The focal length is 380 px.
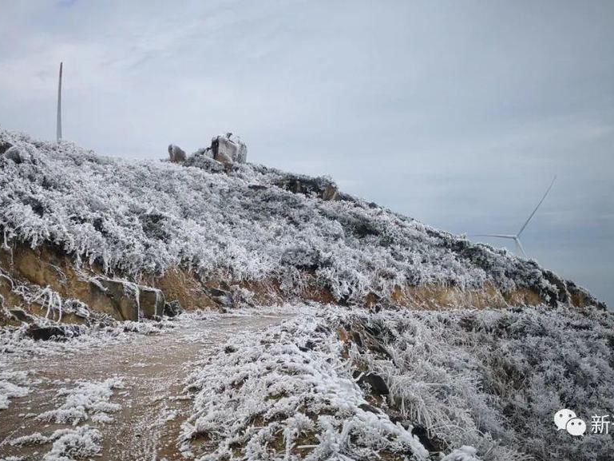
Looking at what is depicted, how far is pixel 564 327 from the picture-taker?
12.3 meters

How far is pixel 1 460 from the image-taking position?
10.1 feet

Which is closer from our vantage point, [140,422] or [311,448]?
[311,448]

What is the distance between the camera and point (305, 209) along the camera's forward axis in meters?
23.6

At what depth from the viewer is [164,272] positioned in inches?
439

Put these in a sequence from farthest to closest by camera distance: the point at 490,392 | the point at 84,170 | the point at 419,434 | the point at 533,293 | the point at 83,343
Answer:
the point at 533,293 > the point at 84,170 > the point at 490,392 > the point at 83,343 > the point at 419,434

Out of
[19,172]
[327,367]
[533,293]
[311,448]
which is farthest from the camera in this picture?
[533,293]

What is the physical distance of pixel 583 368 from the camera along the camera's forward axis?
977 centimetres

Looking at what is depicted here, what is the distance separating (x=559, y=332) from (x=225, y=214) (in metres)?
14.5

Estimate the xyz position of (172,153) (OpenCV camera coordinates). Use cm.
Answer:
(-1326, -763, 3661)

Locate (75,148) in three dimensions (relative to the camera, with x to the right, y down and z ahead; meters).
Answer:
(-13.58, -4.82, 21.23)

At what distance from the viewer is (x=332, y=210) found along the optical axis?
2470 centimetres

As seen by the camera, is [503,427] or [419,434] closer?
[419,434]

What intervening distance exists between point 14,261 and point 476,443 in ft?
30.4

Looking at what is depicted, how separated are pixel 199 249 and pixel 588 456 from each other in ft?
35.8

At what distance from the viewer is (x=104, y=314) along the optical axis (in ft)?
27.9

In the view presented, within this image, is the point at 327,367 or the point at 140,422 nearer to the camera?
the point at 140,422

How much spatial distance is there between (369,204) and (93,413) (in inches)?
1203

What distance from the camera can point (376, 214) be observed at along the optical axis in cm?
2739

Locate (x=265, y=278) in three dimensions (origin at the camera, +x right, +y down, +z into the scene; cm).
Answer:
(-169, 191, 1519)

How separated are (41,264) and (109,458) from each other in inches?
266

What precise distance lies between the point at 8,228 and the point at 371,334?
8.51 meters

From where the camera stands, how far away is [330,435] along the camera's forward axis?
3103 mm
